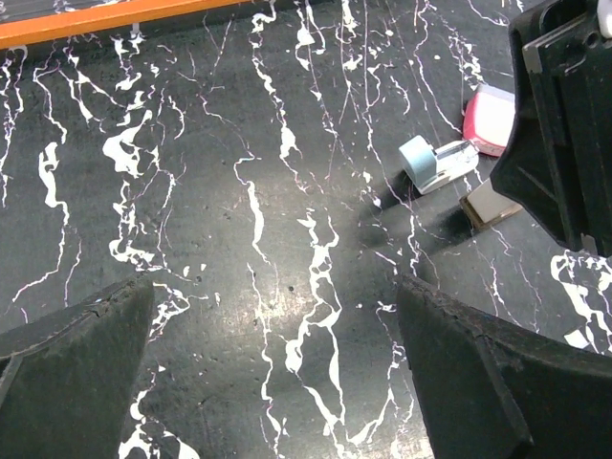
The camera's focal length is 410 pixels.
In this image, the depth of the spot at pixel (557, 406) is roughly 6.5 centimetres.
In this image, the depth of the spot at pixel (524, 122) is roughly 18.8 centimetres.
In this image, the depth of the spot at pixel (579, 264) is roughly 33.1 centimetres.
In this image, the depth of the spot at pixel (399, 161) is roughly 33.8 centimetres.
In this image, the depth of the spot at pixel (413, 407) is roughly 27.3 centimetres.
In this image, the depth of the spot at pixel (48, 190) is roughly 28.2 centimetres.
